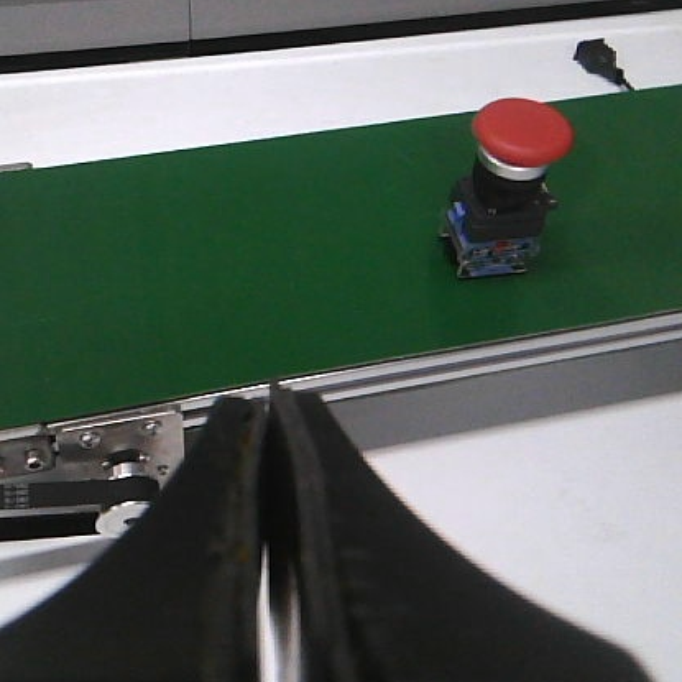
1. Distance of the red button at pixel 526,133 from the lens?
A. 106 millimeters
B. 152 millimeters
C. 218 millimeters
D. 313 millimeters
D. 313 millimeters
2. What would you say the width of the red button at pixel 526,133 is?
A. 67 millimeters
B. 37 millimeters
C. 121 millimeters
B. 37 millimeters
